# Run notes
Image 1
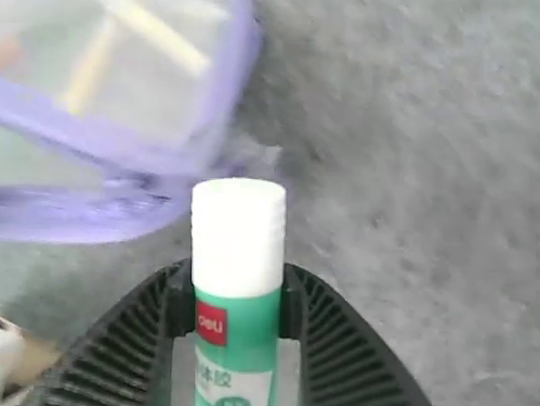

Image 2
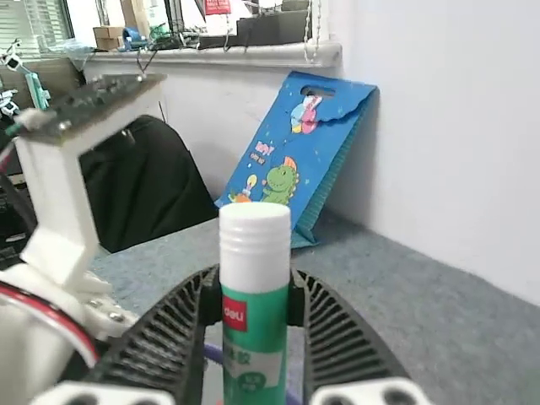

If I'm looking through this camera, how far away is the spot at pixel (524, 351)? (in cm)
36.1

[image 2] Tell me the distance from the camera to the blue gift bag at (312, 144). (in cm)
56.7

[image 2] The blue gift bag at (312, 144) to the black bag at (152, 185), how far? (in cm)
46.9

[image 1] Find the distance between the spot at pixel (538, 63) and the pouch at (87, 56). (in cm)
27.2

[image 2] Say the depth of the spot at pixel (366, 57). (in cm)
52.3

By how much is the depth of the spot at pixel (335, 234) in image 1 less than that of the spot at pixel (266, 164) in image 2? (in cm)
33.9

